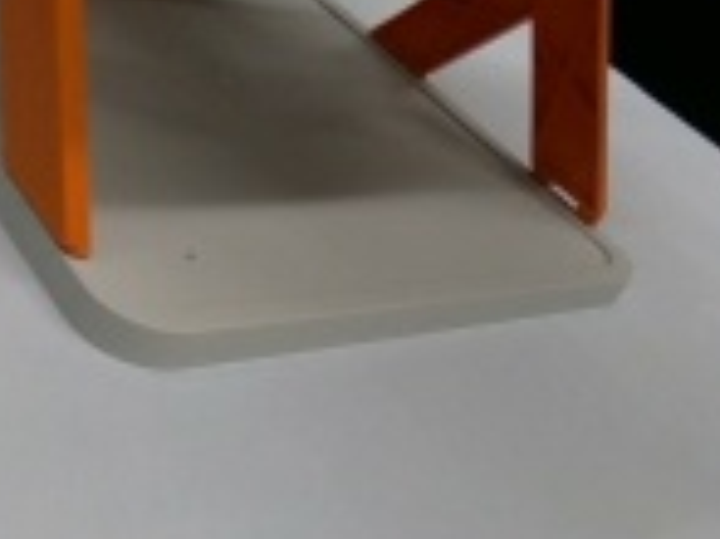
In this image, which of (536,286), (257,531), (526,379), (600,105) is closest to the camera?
(257,531)

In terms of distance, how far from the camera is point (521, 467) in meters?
0.294

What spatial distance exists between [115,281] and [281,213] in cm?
8.1

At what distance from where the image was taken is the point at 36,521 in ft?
0.666

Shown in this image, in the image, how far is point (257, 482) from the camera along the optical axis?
24.2cm

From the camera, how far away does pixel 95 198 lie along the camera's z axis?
0.291 metres

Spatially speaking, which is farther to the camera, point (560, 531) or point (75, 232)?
point (560, 531)

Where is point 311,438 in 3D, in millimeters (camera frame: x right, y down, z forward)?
(-13, 42, 264)

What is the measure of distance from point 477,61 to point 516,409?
30.8cm

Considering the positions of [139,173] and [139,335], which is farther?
[139,173]

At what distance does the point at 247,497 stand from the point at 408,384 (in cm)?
7.9

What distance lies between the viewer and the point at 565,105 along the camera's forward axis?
0.434 meters

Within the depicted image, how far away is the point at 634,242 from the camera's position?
470 mm

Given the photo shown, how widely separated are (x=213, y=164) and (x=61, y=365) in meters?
0.113

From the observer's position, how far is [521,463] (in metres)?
0.296

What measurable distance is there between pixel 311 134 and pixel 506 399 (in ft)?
0.418

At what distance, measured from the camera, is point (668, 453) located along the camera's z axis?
13.29 inches

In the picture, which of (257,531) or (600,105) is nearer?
(257,531)

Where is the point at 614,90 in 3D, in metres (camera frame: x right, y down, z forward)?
(0.150, -0.105, 0.659)

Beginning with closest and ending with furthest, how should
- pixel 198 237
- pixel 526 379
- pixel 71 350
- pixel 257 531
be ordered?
pixel 257 531 < pixel 71 350 < pixel 198 237 < pixel 526 379

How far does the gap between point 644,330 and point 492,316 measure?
8.1 centimetres

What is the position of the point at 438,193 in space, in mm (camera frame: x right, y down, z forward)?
(27, -27, 394)

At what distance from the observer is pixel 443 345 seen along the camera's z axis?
12.97 inches
